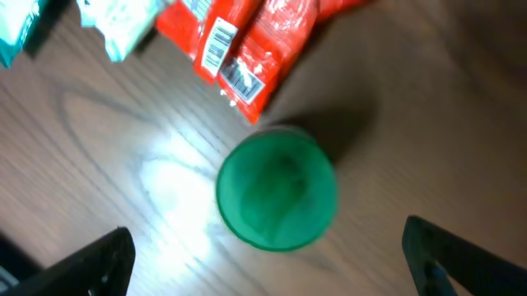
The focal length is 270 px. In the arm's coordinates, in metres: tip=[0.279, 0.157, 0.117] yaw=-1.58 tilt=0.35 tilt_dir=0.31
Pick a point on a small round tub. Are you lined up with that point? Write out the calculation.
Small round tub: at (277, 191)
Spot straight below the gripper: (271, 205)
Error right in the picture ≈ 0.004 m
Error up in the picture ≈ 0.008 m
Picture right, in the arm's axes = (cos(yaw), sin(yaw)) = (cos(-1.58), sin(-1.58)) = (-0.009, -1.000)
Picture up, in the arm's axes = (-sin(yaw), cos(yaw)) = (1.000, -0.009)
Move = error right × picture right + error up × picture up = 0.004 × (-0.009, -1.000) + 0.008 × (1.000, -0.009) = (0.008, -0.004) m
Goal = tip + move = (0.279, 0.157) + (0.008, -0.004) = (0.287, 0.153) m
Distance to move = √(0.008² + (-0.004)²) = 0.009 m
Lined up (within 0.02 m)? 0.009 < 0.02, so yes
